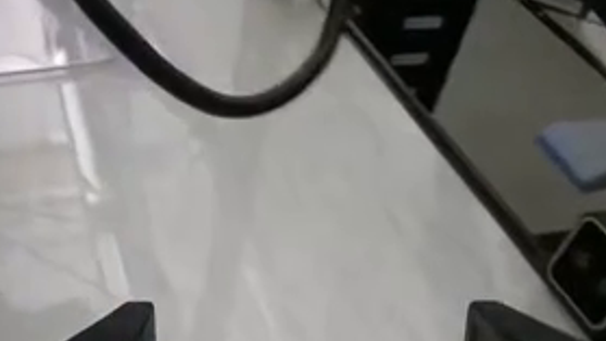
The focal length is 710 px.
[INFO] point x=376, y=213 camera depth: 40 cm
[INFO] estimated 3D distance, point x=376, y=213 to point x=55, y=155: 18 cm
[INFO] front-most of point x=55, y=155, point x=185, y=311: Point x=185, y=311
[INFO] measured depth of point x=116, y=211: 36 cm
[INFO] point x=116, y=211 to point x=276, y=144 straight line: 11 cm
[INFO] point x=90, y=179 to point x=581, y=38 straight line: 281 cm
